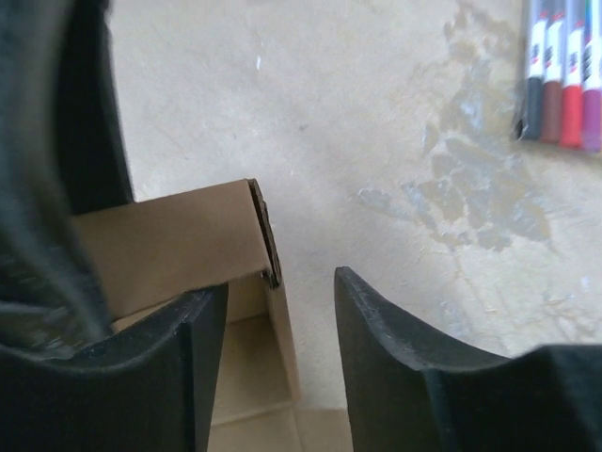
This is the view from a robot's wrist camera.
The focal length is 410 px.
Looking at this photo, would you say the surface at [37, 110] is nearer to the camera than the surface at [69, 225]? Format: JSON Answer: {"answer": true}
Compute the depth of the surface at [404, 45] in camera coordinates. (in cm) Format: JSON Answer: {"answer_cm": 27.3}
distance camera the surface at [403, 399]
(in cm) Format: JSON Answer: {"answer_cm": 6.5}
How far is the surface at [404, 45] from the surface at [403, 399], in cm? Format: JSON Answer: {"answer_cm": 25.9}
